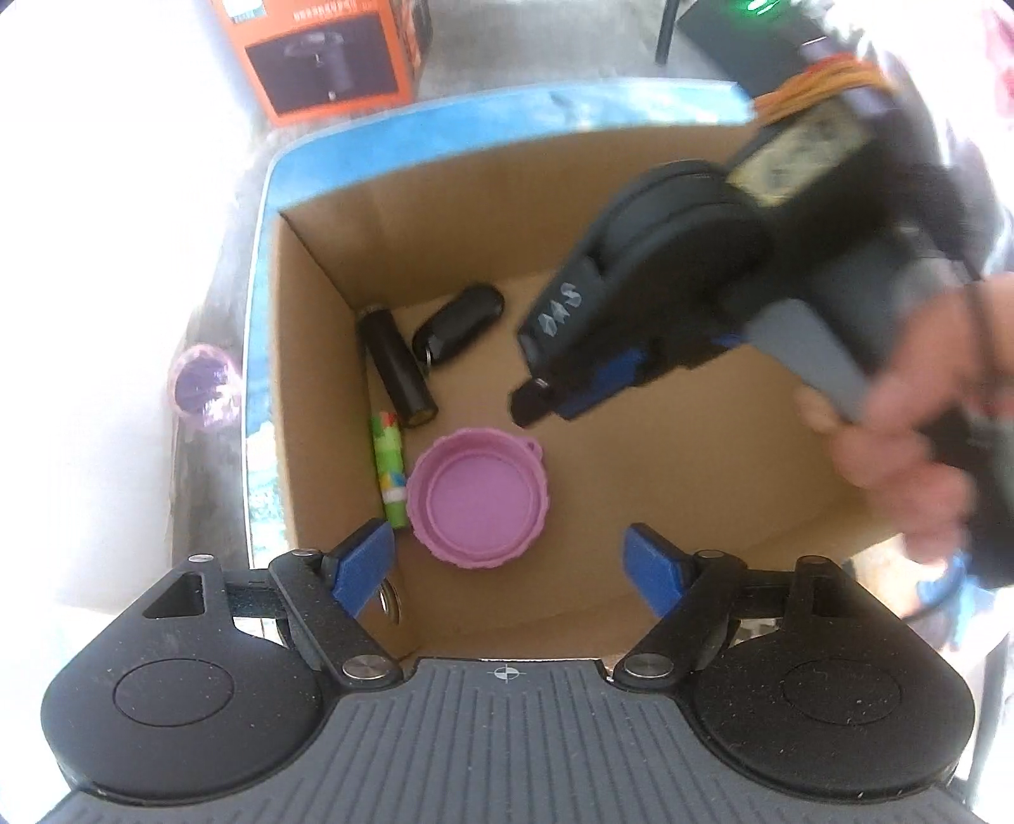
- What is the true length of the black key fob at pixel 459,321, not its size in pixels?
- The maximum extent of the black key fob at pixel 459,321 is roughly 5.8 centimeters.
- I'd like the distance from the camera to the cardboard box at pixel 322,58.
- The cardboard box at pixel 322,58 is at a depth of 81.9 centimeters.
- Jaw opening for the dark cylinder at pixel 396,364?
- The width of the dark cylinder at pixel 396,364 is 2.1 centimeters.
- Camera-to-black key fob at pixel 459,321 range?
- The black key fob at pixel 459,321 is at a depth of 24.9 centimeters.
